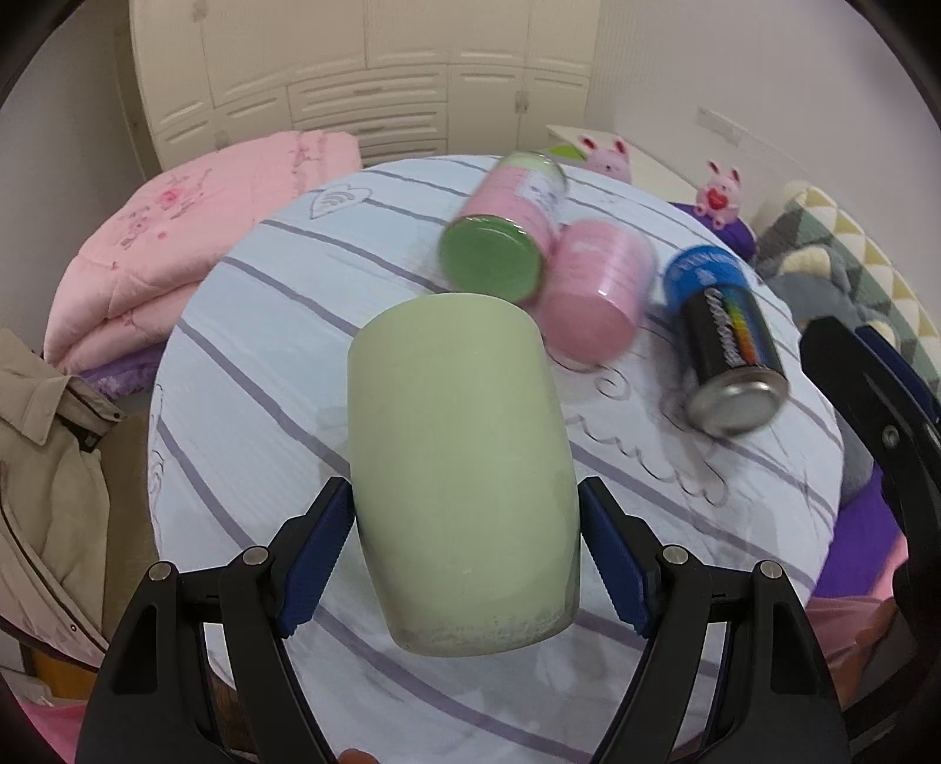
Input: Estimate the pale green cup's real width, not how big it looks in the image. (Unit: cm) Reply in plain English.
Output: Looks like 6.7 cm.
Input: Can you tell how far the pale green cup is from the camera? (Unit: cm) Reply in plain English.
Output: 9.1 cm.
